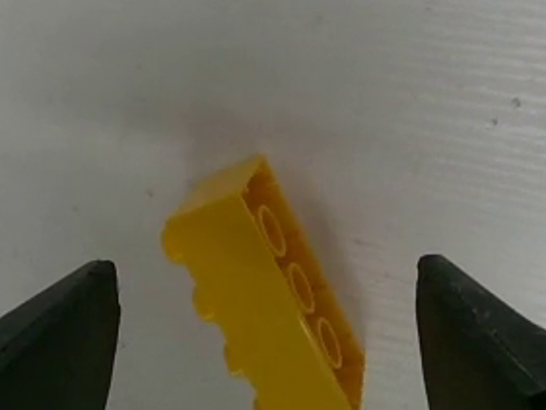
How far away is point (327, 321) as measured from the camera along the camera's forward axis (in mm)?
194

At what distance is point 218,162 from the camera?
19.5 cm

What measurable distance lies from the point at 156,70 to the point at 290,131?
0.119ft

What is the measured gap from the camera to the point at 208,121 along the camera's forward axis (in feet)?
0.630

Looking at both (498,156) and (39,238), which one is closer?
(498,156)

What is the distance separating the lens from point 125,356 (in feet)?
0.715

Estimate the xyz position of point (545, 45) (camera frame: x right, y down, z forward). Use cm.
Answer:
(6.3, -3.7, 17.4)

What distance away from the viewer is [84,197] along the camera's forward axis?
20.4 cm

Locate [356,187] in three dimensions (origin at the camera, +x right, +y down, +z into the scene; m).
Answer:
(0.021, -0.004, 0.192)

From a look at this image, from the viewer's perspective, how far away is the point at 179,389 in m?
0.219

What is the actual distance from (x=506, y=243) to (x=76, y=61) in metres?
0.117

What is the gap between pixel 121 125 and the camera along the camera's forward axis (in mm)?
196

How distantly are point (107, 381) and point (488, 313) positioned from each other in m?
0.071

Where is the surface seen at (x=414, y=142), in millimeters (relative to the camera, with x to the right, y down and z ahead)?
(35, -15, 186)

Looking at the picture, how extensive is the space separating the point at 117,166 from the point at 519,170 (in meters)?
0.101

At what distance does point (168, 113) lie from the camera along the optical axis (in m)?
0.193

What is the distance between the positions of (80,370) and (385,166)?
0.095 metres

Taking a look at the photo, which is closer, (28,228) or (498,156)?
(498,156)

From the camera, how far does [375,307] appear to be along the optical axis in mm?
202

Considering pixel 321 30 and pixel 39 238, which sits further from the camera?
pixel 39 238
